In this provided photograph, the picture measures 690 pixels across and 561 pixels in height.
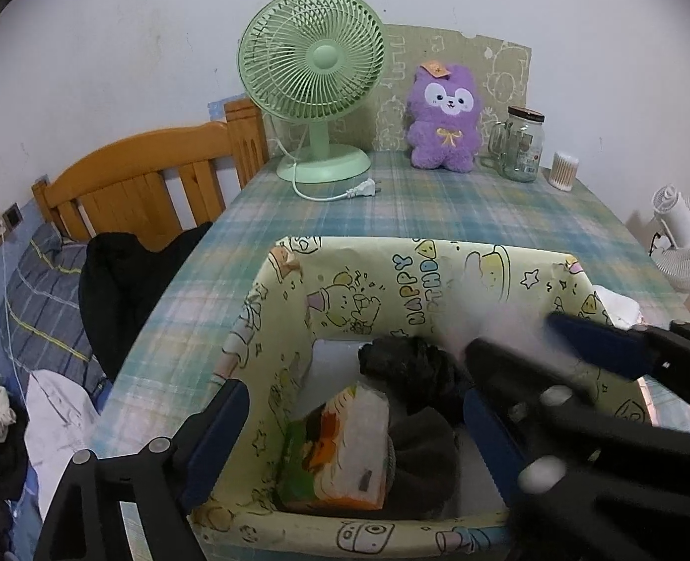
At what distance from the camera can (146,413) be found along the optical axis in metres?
0.19

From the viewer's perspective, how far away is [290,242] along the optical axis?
17.7 centimetres

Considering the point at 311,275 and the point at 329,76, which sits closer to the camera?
the point at 311,275

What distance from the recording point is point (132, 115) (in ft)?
1.78

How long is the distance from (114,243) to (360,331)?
0.69 meters

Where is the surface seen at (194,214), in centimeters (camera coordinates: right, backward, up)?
(-38.9, -71.4, 17.5)

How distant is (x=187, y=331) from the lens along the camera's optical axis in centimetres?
25.6

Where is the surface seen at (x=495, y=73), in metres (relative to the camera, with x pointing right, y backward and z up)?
(0.294, -0.455, 0.423)

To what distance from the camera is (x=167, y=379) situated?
21.4 centimetres

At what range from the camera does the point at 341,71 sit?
0.34 m

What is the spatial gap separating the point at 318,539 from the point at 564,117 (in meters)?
0.78

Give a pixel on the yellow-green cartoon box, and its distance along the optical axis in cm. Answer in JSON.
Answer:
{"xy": [415, 271], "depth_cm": 17.8}

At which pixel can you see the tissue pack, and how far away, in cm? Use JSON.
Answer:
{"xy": [336, 455], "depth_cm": 10.8}

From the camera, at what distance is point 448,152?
1.591ft

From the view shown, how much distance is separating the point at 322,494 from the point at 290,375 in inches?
3.32

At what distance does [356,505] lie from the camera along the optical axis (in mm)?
97

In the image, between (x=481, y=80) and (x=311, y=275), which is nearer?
(x=311, y=275)

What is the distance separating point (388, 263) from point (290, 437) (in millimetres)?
112

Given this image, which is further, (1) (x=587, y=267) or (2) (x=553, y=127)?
(2) (x=553, y=127)
